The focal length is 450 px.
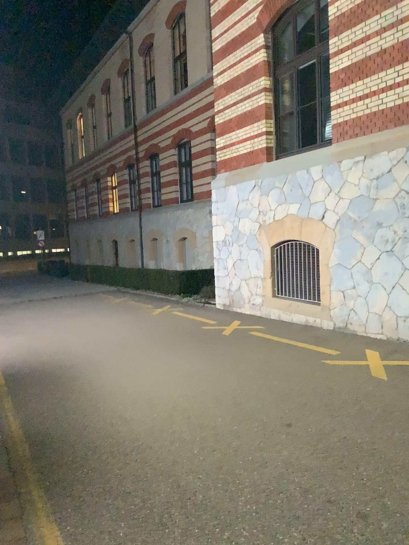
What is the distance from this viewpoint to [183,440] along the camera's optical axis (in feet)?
12.0

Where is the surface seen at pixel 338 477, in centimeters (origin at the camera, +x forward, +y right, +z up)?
(295, 88, -137)

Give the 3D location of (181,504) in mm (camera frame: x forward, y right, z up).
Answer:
(2791, -139, -1469)

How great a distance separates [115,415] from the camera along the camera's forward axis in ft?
14.1

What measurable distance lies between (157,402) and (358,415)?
75.4 inches

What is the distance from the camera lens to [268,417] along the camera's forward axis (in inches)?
158

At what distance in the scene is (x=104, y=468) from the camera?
10.9 feet

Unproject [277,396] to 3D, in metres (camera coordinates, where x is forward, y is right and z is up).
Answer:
(4.49, 0.73, -1.29)

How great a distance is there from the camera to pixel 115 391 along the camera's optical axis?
493cm

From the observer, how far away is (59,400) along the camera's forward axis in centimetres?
472

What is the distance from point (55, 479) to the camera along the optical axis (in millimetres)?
3219

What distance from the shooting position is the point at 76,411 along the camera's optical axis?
4430 mm

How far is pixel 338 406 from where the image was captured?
161 inches

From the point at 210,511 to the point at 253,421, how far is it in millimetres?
1305
